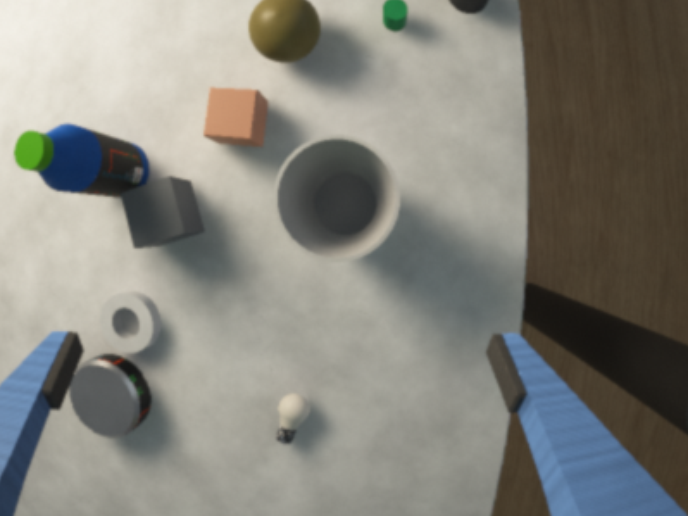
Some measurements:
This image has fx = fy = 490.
Distance of the bulb at (290, 416) from camera < 20 centimetres? Yes or no? -> no
Report the depth value at the bottle at (83, 161). Round it. Write numbers in words. -> thirty-four centimetres
What is the depth value of the ball at (285, 26)? Round it. Write numbers in words. -> thirty-seven centimetres
